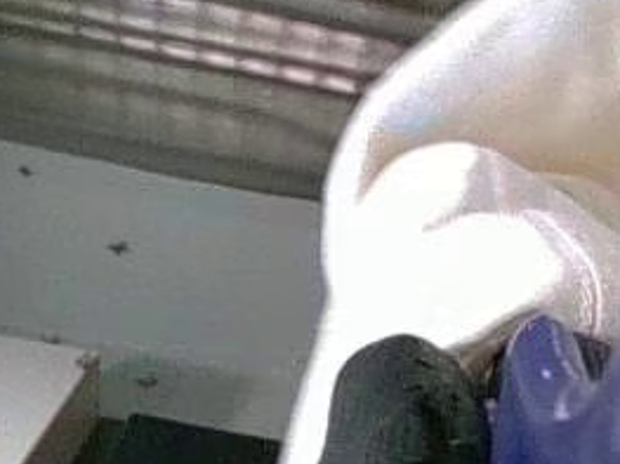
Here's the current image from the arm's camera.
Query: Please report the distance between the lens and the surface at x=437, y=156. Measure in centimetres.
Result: The surface at x=437, y=156 sits about 13.0 centimetres away.
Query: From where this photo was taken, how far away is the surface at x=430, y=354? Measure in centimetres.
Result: It's 8.2 centimetres away.
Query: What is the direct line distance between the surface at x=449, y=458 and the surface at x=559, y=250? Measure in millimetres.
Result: Somewhere around 33 millimetres.
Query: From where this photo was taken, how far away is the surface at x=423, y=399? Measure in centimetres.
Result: Roughly 7.4 centimetres.
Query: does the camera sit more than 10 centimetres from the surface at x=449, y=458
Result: nope
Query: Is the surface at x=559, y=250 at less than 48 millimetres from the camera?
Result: nope
